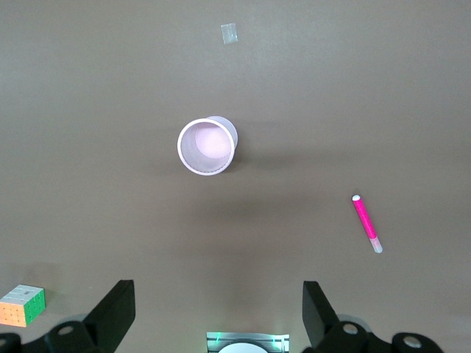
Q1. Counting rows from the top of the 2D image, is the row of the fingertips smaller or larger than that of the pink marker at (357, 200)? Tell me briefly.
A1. The row number is larger for the fingertips.

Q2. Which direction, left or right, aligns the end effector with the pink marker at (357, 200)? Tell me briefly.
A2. Should be right.

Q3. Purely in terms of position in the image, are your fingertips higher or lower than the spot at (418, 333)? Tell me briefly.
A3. In the image, the fingertips appear higher than the spot at (418, 333).

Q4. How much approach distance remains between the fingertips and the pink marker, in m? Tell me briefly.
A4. The pink marker: 0.380 meters.

